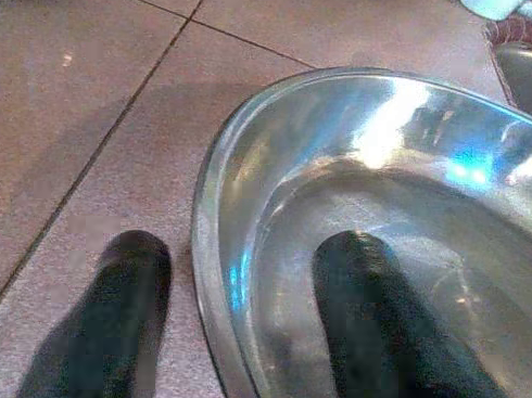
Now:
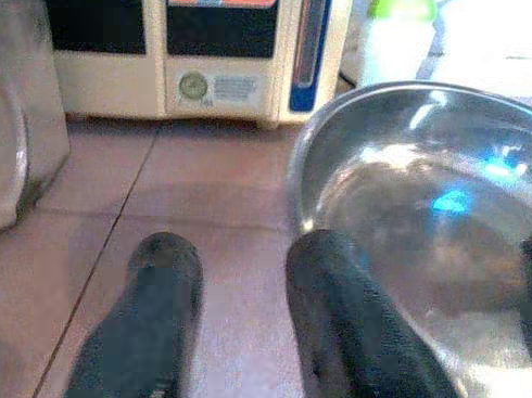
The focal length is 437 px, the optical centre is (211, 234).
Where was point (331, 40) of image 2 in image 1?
out of view
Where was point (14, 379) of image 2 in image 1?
[57, 150]
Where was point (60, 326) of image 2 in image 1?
[112, 113]
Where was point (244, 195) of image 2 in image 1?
[330, 43]
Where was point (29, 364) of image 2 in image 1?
[75, 141]
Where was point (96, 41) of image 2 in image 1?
out of view
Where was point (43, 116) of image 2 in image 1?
out of view
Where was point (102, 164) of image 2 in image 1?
out of view
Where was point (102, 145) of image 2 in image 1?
out of view
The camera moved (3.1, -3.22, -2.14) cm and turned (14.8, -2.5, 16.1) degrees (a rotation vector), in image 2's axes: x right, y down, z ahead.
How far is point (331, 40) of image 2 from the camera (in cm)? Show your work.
In image 1: out of view, so can't triangulate
Depth by eye ~ 28.0 cm
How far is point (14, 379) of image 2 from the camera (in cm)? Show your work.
In image 1: (57, 150)
Lens distortion: small
With the camera's turn undone = (57, 150) rotated by (-14.8, 2.5, -16.1) degrees = (77, 305)
Parallax in y = 305 - 379 = -74 px
Pixels from centre = 305 - 234 = 71 px
Depth = (focal length * move down - pixels from centre * move ahead) / parallax = (437 * (-3.22) - 71 * (-2.14)) / (-74) = (-1407.14 - (-151.94)) / (-74) = -1255.2 / (-74) = 17.0 cm
